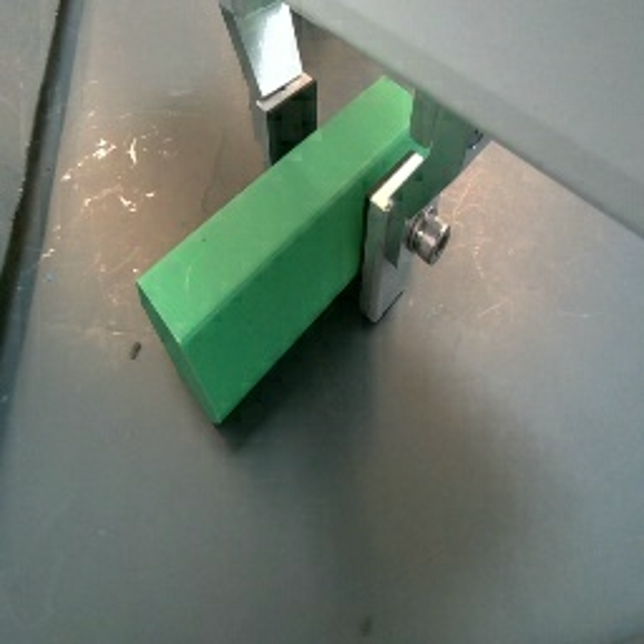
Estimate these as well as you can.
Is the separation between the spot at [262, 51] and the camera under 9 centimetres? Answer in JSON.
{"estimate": false}
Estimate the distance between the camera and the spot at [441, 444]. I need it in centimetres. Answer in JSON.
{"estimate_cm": 12}
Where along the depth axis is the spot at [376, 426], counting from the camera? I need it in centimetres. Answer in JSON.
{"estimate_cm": 12}
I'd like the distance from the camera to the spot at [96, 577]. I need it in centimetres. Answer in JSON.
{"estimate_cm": 11}
